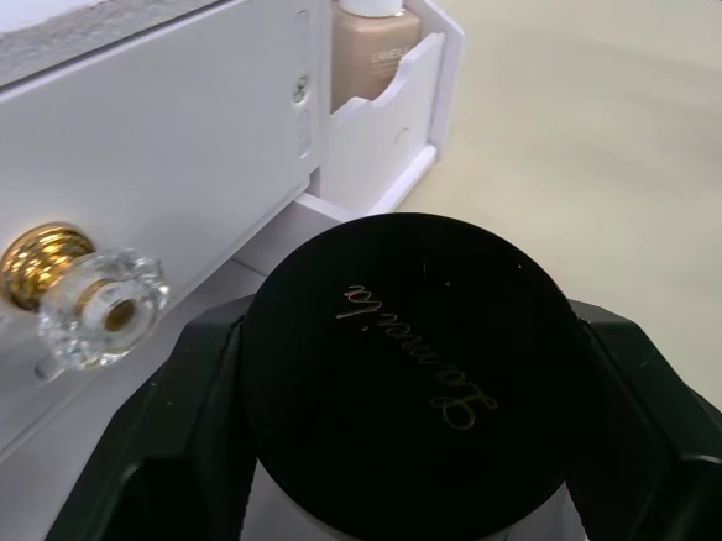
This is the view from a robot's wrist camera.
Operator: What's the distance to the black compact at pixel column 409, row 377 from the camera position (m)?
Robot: About 0.073 m from the camera.
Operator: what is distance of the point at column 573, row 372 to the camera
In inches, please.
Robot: The point at column 573, row 372 sits about 2.8 in away.
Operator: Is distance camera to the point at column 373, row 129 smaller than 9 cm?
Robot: no
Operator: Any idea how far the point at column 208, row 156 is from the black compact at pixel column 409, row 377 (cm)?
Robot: About 6.3 cm apart.
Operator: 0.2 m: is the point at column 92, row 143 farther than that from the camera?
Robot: no
